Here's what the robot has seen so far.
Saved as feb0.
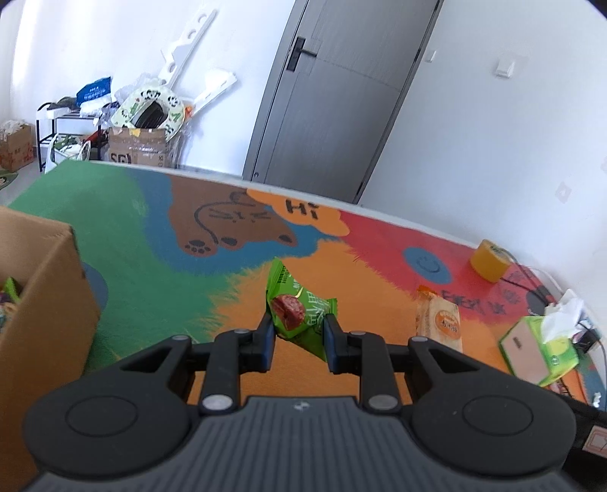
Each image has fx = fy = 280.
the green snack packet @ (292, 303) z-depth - 14.0 centimetres.
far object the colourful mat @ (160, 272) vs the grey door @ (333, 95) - The grey door.
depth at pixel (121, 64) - 120.9 centimetres.
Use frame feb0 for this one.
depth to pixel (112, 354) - 16.9 centimetres.
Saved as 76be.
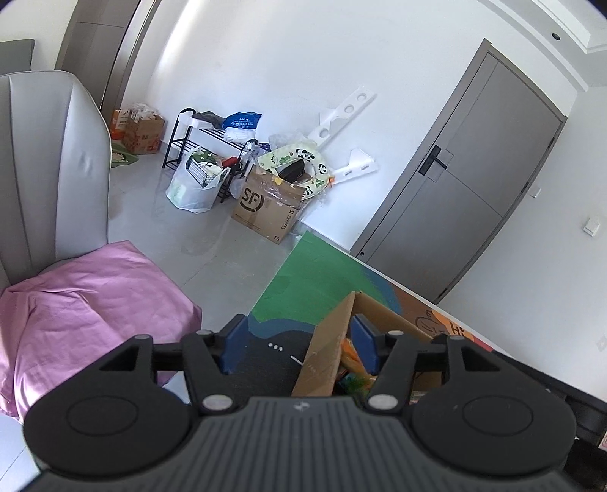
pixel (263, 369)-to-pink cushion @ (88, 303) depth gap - 19.0 centimetres.
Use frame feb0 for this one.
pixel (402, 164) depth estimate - 154.3 centimetres.
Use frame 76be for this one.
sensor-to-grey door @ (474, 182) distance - 166.2 centimetres.
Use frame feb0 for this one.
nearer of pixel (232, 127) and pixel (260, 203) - Pixel (260, 203).
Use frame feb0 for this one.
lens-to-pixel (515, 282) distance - 50.0 centimetres.
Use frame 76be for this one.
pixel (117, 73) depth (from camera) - 164.6 centimetres.
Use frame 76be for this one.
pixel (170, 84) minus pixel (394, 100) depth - 28.0 centimetres.
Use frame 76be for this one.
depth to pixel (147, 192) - 164.7 centimetres.
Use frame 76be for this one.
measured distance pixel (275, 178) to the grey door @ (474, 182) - 136.4 centimetres.
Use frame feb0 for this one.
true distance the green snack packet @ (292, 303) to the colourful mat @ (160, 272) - 16.9 centimetres.
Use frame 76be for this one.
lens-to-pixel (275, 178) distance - 164.4 centimetres.
